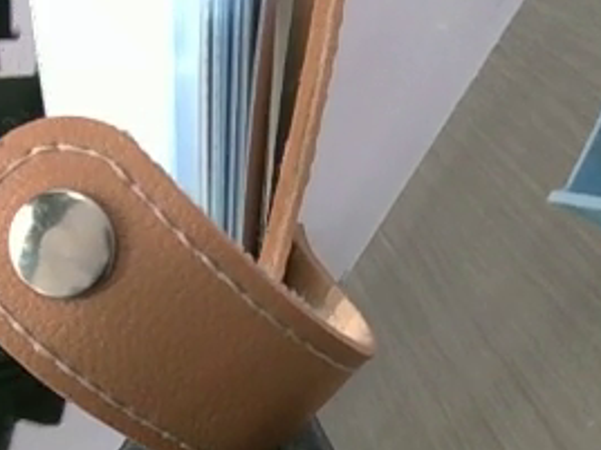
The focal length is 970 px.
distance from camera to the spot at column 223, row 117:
10.4 centimeters
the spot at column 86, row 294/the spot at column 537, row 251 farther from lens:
the spot at column 537, row 251
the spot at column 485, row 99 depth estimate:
62.0 centimeters
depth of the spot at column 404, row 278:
60.8 centimeters
